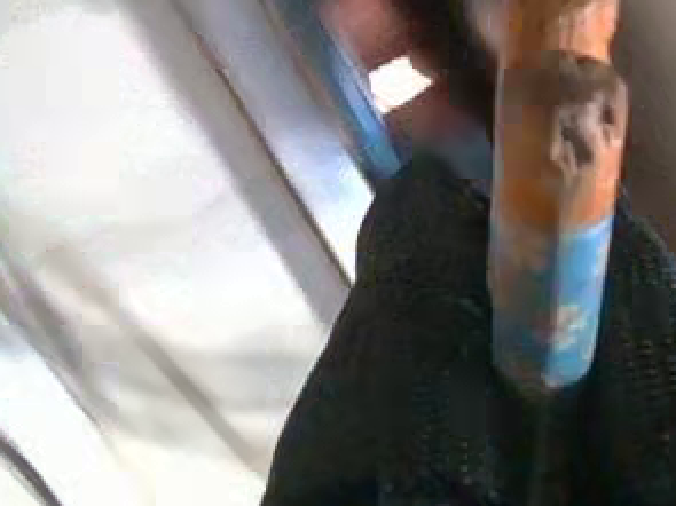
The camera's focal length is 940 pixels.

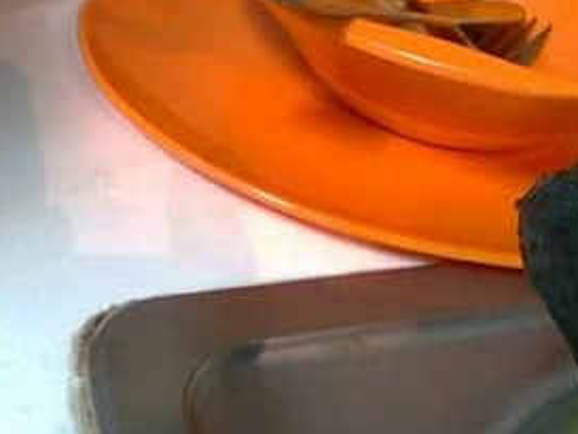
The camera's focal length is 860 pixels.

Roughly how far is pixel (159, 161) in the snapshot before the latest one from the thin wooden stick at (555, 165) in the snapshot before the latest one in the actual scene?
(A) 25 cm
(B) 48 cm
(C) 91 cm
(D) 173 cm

(B) 48 cm

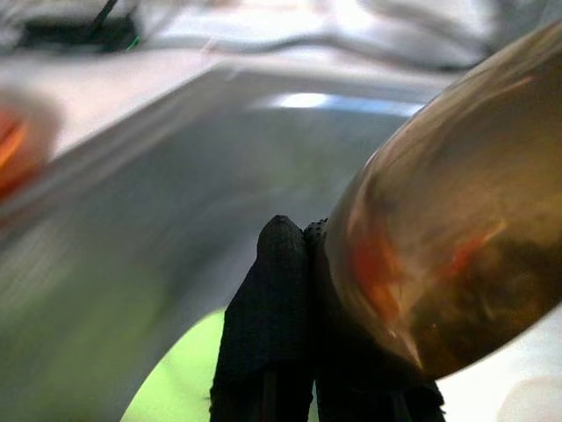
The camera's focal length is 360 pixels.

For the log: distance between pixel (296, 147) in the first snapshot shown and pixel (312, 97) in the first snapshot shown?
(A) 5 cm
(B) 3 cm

(B) 3 cm

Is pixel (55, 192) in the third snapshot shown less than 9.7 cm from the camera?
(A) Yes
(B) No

(B) No

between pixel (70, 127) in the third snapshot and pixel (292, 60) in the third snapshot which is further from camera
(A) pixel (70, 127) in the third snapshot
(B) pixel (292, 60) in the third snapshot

(B) pixel (292, 60) in the third snapshot

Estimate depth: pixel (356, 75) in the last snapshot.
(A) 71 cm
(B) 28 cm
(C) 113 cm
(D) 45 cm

(B) 28 cm

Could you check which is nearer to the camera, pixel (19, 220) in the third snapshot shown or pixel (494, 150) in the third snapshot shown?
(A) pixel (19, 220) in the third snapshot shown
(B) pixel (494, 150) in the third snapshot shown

(B) pixel (494, 150) in the third snapshot shown

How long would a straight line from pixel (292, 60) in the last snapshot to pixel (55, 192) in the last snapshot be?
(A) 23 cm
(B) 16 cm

(A) 23 cm

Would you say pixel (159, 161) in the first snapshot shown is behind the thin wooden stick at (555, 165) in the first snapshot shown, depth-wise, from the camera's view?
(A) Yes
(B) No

(A) Yes

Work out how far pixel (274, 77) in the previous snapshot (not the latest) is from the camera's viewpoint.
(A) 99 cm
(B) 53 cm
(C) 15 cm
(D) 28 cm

(D) 28 cm

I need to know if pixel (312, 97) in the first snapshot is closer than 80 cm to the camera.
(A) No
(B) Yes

(B) Yes

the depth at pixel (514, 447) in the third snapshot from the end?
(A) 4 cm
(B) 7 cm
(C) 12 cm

(B) 7 cm

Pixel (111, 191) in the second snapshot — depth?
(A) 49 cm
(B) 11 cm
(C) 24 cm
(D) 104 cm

(C) 24 cm

